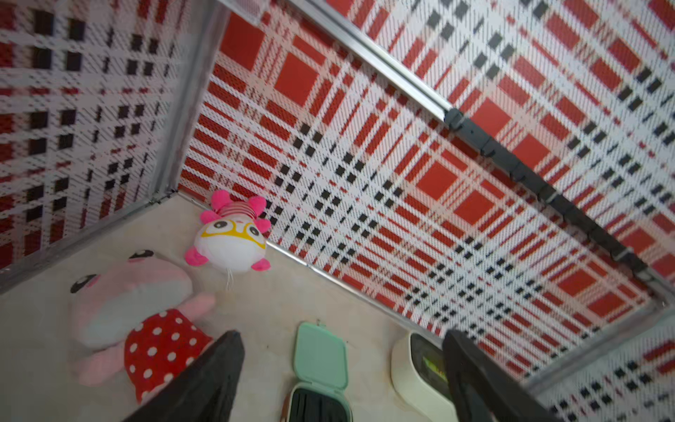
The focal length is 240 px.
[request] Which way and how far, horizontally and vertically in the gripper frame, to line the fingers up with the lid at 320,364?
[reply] 33 mm left; 331 mm down
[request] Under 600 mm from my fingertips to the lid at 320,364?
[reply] yes
